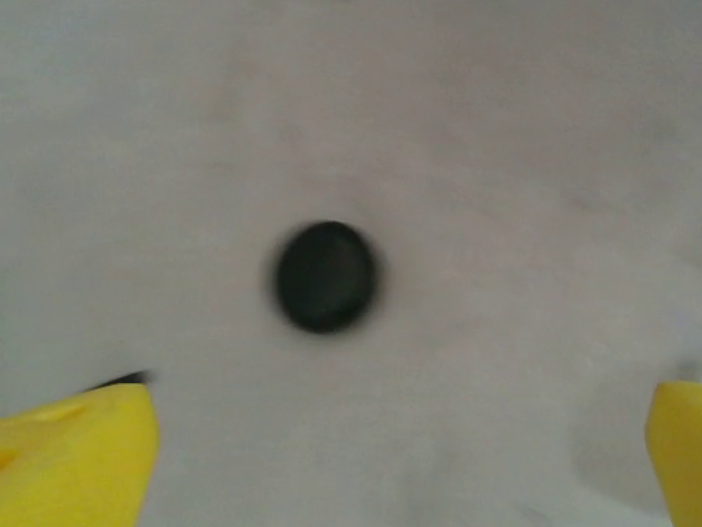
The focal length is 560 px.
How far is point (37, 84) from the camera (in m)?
0.324
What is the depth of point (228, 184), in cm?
27.8
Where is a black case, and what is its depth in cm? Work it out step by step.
Position in the image: (325, 275)
Opposite edges: (286, 316), (364, 238)
Size in the image = sqrt((364 - 286)^2 + (316 - 238)^2) = 110 px
Real size ≈ 4.5 cm
Depth = focal length * real size / size in the image = 560 * 4.5 / 110 = 22.9 cm
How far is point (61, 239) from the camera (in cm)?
27.9
